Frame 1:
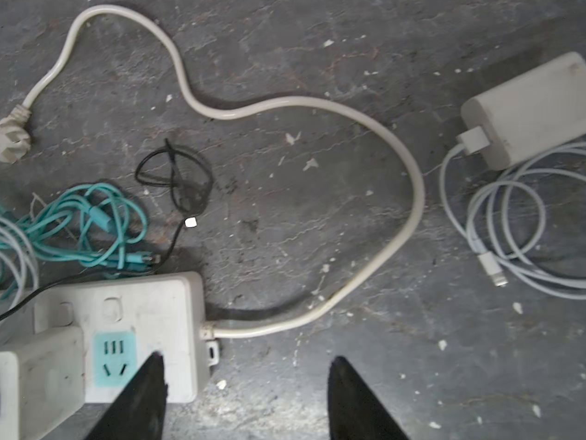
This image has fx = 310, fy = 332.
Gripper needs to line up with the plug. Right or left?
left
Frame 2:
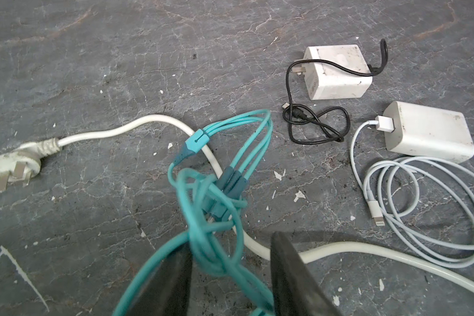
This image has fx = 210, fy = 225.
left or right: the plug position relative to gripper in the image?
left
